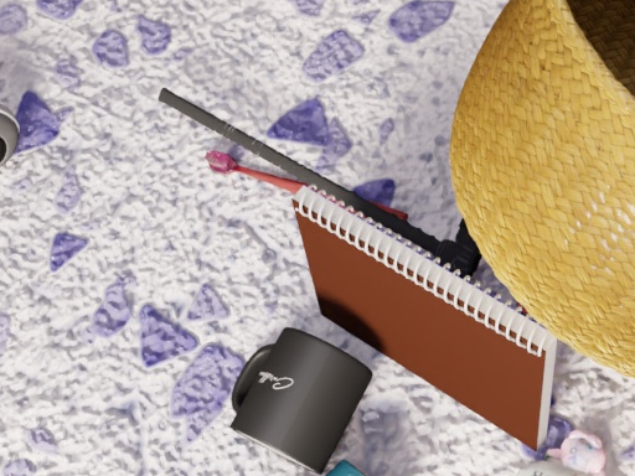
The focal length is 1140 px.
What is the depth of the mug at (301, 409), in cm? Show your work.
Endpoints: (324, 340), (269, 447)
True size ~ 9.3 cm
Size in the image = sqrt((324 - 269)**2 + (447 - 340)**2) = 120 px
Depth = focal length * true size / size in the image = 1140 * 9.3 / 120 = 88.3 cm
